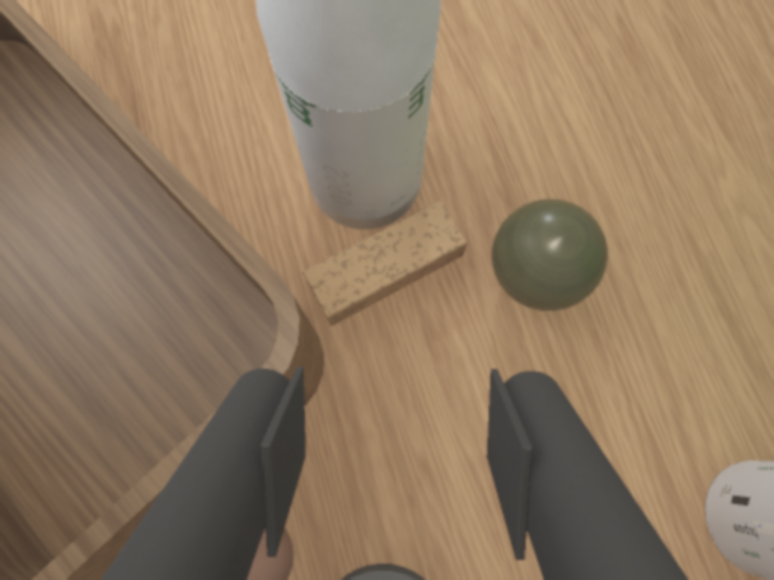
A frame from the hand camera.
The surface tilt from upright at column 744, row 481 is 0 deg.
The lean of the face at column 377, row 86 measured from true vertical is 0 deg.
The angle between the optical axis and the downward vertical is 15 deg.
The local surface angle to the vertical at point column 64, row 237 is 90 deg.
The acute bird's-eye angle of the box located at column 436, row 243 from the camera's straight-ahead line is 63 deg.
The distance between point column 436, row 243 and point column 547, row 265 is 6.1 cm.
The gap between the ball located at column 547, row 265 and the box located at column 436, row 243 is 1.3 cm.
